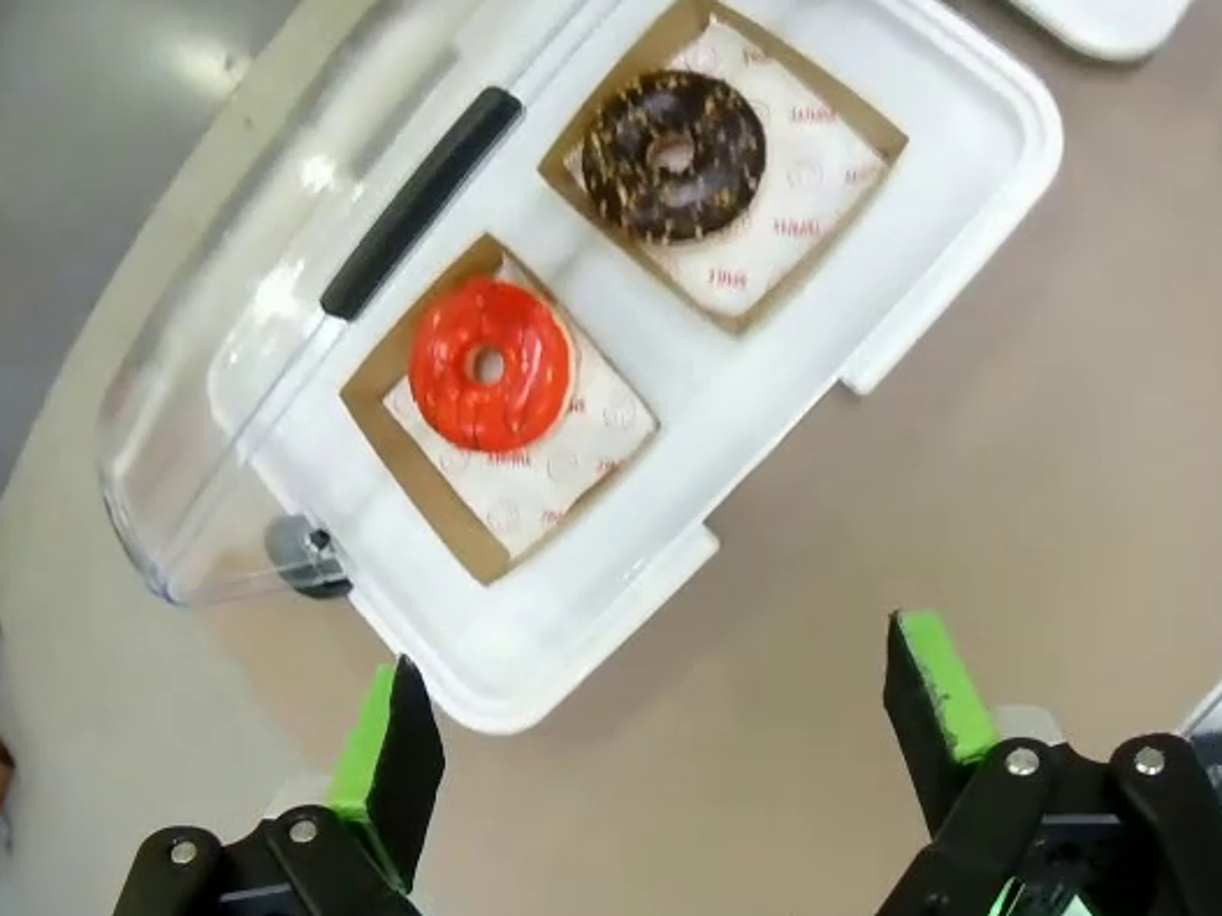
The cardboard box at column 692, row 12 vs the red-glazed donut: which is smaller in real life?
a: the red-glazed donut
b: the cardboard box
a: the red-glazed donut
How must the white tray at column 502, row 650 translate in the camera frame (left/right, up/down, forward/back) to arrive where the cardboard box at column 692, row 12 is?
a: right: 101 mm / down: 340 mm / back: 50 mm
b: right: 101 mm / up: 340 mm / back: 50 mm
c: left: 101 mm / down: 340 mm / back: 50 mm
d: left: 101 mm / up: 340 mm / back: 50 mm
b: right: 101 mm / up: 340 mm / back: 50 mm
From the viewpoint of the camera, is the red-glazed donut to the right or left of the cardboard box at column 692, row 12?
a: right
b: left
b: left
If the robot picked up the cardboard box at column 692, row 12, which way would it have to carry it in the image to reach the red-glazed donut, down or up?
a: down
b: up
a: down
